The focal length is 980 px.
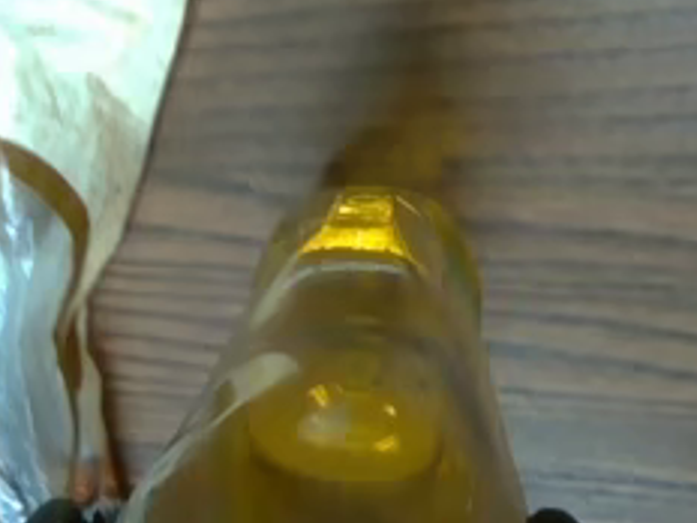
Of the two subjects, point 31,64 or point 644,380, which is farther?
point 644,380

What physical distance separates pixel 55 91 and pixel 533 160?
108 mm

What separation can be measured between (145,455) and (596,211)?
0.435ft

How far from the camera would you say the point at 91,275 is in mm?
234

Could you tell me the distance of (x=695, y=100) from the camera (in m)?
0.214

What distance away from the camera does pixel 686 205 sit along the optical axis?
0.221 metres

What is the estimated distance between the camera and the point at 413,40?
220mm

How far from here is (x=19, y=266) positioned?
0.217 meters

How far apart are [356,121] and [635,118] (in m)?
0.063

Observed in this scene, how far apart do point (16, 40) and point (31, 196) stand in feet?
0.111

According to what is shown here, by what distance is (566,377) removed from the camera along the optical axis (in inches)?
9.35

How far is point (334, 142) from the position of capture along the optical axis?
0.752ft

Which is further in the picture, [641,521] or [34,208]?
[641,521]

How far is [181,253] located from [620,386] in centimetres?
11.1

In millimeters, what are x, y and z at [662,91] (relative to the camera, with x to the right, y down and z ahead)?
(70, -38, 215)

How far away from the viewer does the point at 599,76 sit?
216 millimetres

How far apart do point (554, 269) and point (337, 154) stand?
0.058 metres

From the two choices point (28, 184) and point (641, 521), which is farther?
point (641, 521)

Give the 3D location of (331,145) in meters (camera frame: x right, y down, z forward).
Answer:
(-0.004, -0.028, 0.229)

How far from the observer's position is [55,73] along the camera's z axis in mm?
209

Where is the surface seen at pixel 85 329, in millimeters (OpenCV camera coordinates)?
(-68, 17, 252)
